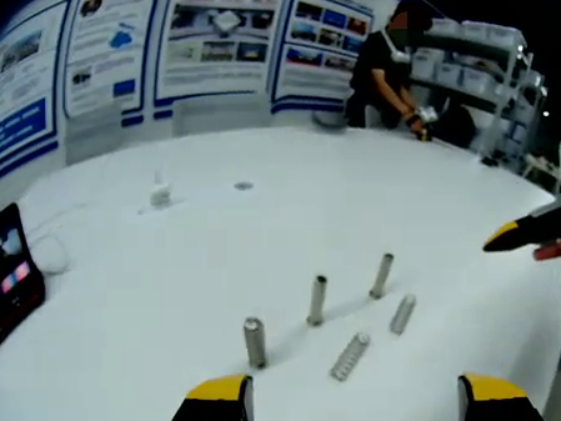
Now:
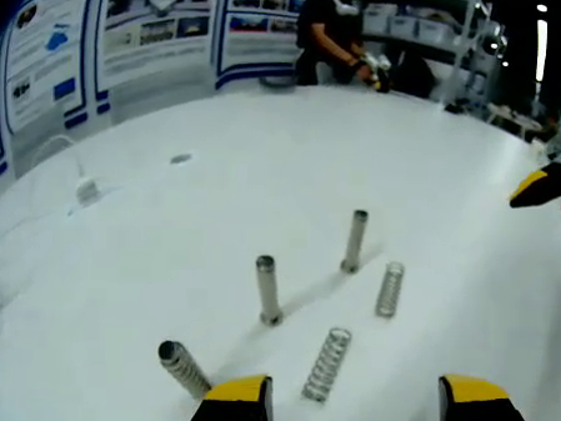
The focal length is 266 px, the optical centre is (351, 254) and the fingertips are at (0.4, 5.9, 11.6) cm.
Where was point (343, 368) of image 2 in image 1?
[359, 364]
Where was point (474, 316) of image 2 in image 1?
[465, 342]
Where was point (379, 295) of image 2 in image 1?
[394, 317]
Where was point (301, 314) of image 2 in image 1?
[336, 322]
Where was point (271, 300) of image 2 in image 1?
[317, 308]
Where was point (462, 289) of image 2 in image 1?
[460, 320]
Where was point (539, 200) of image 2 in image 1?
[510, 246]
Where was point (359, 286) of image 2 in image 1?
[380, 308]
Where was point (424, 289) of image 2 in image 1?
[431, 316]
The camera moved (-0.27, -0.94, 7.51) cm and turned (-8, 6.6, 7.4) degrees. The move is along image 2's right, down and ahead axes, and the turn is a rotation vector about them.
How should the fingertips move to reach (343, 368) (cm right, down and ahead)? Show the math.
Match in image 1: (359, 364)
Lens distortion: small
Without the rotation = (359, 364) rotated by (8, -6.6, -7.4) degrees = (340, 323)
Shift in y = 323 - 368 = -45 px
Pixels from centre = 323 - 254 = 69 px
Depth = (focal length * move down - pixels from centre * move ahead) / shift = (266 * (-0.94) - 69 * 7.51) / (-45) = (-250.04 - 518.19) / (-45) = -768.23 / (-45) = 17.1 cm
Right of the camera ~ -0.6 cm
Down from the camera ~ 7.8 cm
Offset = (right, down, depth) - fingertips = (-0.6, 7.8, 17.1) - (0.4, 5.9, 11.6) = (-1.0, 1.9, 5.5) cm
Would the fingertips close on that exact spot? no
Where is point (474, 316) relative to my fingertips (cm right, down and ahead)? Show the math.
Match in image 1: (465, 342)
Lens distortion: too large to triangulate
Depth by eye ~ 21.4 cm
Right of the camera ~ 10.9 cm
Down from the camera ~ 5.5 cm
Offset = (right, down, depth) - fingertips = (10.9, 5.5, 21.4) - (0.4, 5.9, 11.6) = (10.5, -0.4, 9.8) cm
Would the fingertips close on that exact spot? no
